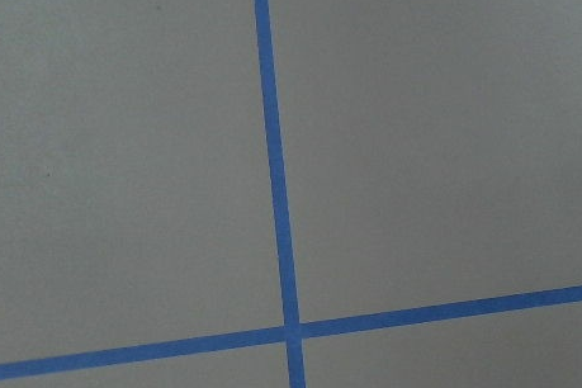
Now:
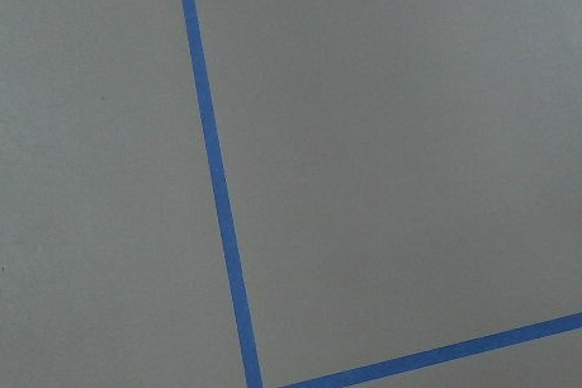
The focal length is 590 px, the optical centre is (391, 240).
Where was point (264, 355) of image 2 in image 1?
[303, 288]
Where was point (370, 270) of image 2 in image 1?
[417, 214]
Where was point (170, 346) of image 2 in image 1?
[209, 269]
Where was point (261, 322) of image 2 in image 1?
[303, 255]
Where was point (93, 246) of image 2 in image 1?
[138, 160]
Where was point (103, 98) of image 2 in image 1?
[158, 8]
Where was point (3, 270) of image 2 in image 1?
[47, 176]
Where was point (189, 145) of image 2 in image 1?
[243, 66]
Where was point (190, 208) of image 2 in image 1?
[239, 132]
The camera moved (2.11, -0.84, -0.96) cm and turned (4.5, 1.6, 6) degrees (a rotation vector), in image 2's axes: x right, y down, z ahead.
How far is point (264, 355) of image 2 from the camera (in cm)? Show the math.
Same point in image 1: (303, 288)
Lens distortion: small
Without the rotation = (303, 288) rotated by (-4.5, -1.6, -6) degrees = (293, 345)
Shift in x = 293 - 264 = 29 px
Pixels from centre = 293 - 391 = -98 px
Depth = (focal length * move right - pixels from centre * move ahead) / shift = (590 * 2.11 - (-98) * (-0.96)) / 29 = (1244.9 - 94.08) / 29 = 1150.82 / 29 = 39.7 cm
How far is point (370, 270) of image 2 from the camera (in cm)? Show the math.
Same point in image 1: (417, 214)
Lens distortion: small
Without the rotation = (417, 214) rotated by (-4.5, -1.6, -6) degrees = (400, 259)
Shift in x = 400 - 370 = 30 px
Pixels from centre = 400 - 391 = 9 px
Depth = (focal length * move right - pixels from centre * move ahead) / shift = (590 * 2.11 - 9 * (-0.96)) / 30 = (1244.9 - (-8.64)) / 30 = 1253.54 / 30 = 41.8 cm
